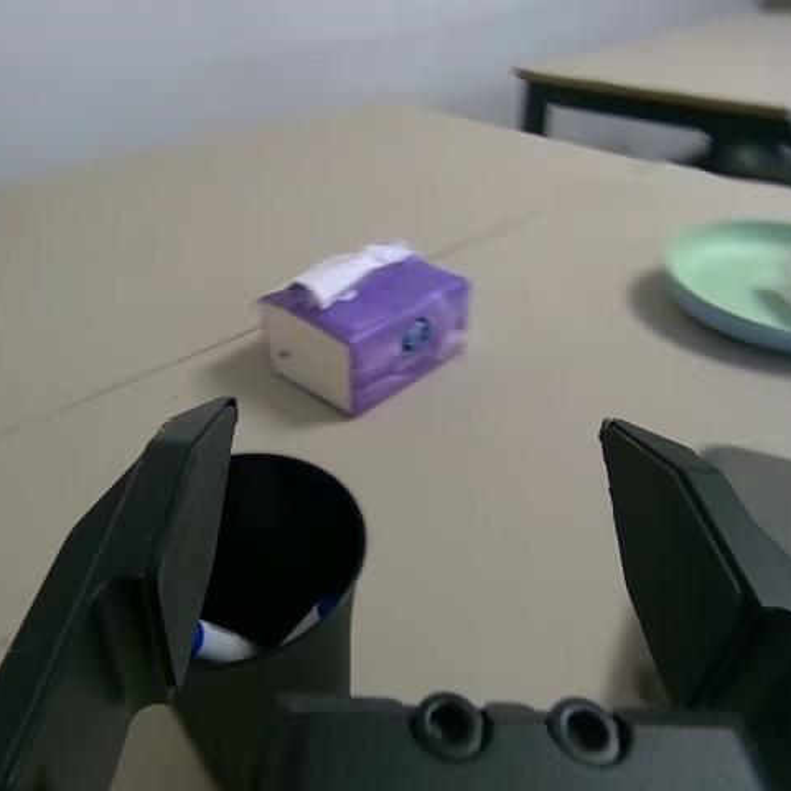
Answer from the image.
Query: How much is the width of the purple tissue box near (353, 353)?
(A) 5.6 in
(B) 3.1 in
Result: B
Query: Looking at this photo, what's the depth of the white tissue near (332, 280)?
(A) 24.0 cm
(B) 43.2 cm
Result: B
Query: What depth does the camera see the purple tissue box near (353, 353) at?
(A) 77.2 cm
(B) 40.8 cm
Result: B
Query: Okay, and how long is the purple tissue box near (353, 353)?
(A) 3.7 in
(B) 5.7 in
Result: B
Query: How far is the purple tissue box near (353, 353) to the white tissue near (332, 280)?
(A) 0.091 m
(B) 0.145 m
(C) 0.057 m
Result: C
